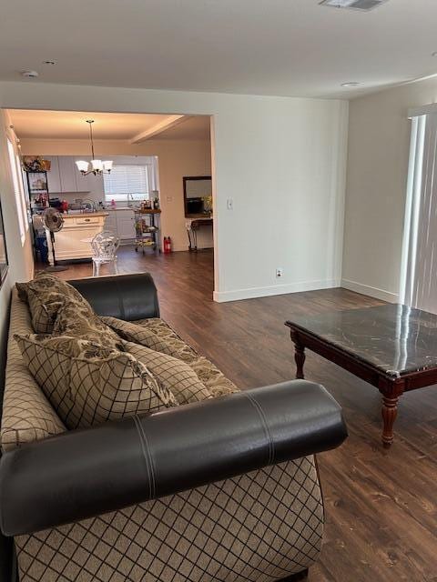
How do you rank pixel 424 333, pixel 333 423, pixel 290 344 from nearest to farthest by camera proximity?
pixel 333 423 < pixel 424 333 < pixel 290 344

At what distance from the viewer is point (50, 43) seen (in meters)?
2.95

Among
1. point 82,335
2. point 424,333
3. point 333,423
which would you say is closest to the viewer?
point 333,423

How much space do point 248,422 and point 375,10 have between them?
2.44 m

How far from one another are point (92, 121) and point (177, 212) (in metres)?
3.49

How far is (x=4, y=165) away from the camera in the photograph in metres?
4.22

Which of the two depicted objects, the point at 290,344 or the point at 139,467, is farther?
the point at 290,344

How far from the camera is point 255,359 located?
11.7ft

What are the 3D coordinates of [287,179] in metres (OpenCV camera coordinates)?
(0.84, -1.36, 5.42)

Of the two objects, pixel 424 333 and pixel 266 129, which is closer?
pixel 424 333

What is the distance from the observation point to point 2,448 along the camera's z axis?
1.11m

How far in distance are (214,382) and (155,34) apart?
7.32 ft

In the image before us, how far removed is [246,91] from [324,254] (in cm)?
226

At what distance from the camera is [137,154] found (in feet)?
32.2

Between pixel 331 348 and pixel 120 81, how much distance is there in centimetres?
316

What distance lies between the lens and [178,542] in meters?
1.29

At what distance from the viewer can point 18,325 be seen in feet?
6.78

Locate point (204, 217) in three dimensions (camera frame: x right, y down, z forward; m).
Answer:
(-0.32, -1.67, 10.16)

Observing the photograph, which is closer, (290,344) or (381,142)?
(290,344)

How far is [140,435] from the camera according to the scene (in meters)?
1.14

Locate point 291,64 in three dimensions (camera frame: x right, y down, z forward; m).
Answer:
(0.60, -1.85, 3.63)

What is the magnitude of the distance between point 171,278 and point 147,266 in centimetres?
134

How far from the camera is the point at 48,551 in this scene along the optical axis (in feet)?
3.77
